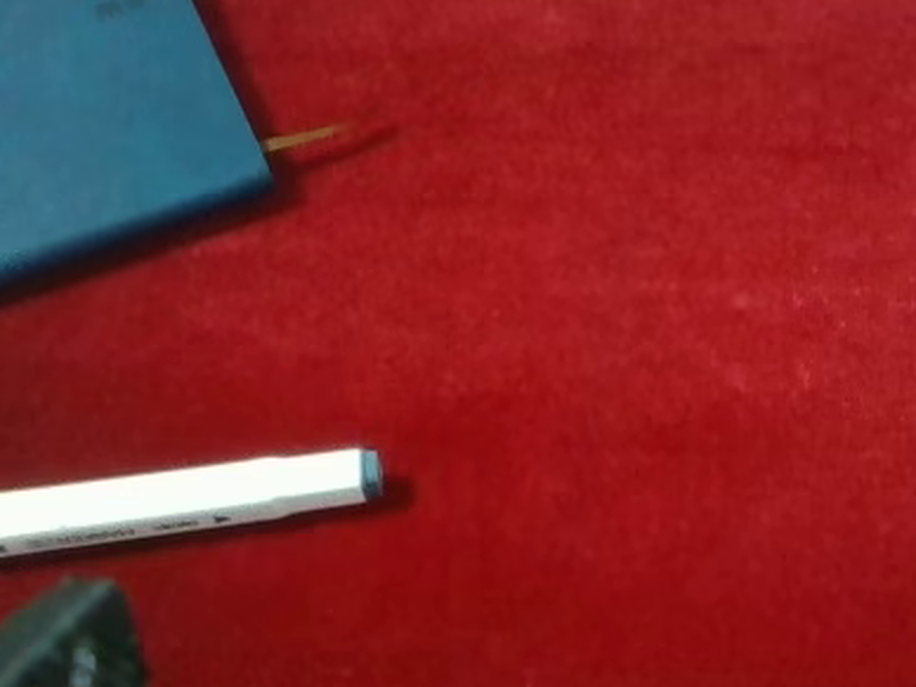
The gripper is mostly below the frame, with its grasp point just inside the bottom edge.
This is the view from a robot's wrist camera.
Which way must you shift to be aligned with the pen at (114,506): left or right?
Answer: left
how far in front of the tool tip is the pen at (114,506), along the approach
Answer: 0.255m
